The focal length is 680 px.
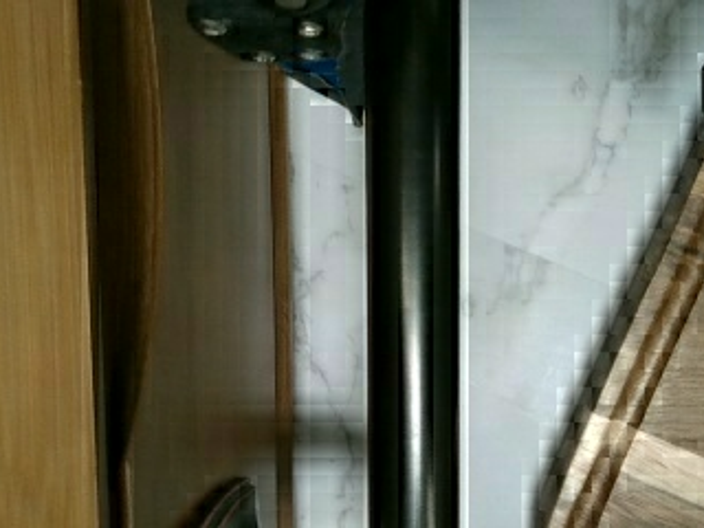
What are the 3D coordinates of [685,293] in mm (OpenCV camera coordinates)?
(101, 9, 201)

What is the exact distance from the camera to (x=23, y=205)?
0.114m

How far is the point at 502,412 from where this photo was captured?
0.748 ft

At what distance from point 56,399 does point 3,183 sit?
0.118 ft

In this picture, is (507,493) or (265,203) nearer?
(265,203)

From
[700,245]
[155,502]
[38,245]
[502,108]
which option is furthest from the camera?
[502,108]

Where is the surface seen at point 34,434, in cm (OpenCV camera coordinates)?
(-5.3, 2.8, 11.7)

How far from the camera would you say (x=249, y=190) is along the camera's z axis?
0.193m

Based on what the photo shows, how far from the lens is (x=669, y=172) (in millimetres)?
211

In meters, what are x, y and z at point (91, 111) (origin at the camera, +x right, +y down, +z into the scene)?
(-0.042, -0.025, 0.114)

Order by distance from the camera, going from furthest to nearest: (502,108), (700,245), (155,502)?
1. (502,108)
2. (700,245)
3. (155,502)

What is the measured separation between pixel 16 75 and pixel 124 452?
0.217ft

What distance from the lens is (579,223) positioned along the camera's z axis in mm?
218

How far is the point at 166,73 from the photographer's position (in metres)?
0.137

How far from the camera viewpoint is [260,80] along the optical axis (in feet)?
0.667

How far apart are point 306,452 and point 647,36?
0.587ft

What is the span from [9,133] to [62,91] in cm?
1.1

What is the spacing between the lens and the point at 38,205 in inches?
4.46

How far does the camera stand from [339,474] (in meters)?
0.240

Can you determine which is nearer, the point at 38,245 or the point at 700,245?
the point at 38,245

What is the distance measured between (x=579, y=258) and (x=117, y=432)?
153 millimetres

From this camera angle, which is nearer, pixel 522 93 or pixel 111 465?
pixel 111 465
